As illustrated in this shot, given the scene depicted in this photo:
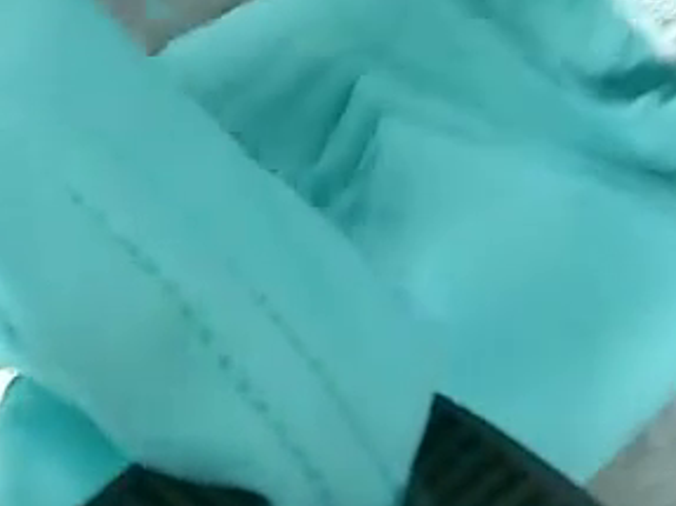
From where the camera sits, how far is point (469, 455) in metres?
0.117

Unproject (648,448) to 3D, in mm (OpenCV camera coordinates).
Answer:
(71, 45, 241)

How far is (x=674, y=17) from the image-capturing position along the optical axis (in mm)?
196

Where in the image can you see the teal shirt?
(479,184)

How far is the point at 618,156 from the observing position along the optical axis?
0.190 m

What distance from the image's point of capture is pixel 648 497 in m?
0.243

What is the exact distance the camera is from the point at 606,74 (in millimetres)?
189

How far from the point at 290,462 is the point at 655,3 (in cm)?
12.6

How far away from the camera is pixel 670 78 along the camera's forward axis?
18.8 cm

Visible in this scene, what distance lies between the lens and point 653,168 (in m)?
0.191

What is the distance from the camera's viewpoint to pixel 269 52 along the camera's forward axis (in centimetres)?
19.6

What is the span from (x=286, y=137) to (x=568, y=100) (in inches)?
2.06

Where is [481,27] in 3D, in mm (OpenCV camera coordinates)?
(27, -42, 194)
